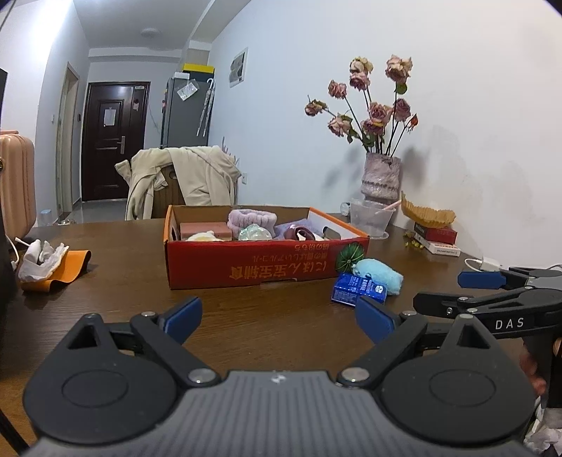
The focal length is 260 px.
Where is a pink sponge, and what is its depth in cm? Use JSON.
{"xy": [239, 218], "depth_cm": 50.7}
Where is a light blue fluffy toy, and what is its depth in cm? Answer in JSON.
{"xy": [381, 273], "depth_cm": 38.4}
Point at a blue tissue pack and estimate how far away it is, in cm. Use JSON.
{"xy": [350, 288], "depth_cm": 34.9}
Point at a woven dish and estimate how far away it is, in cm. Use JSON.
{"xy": [438, 223], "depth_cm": 58.7}
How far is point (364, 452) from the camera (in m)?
0.033
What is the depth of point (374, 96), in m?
0.911
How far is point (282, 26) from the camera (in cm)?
142.6
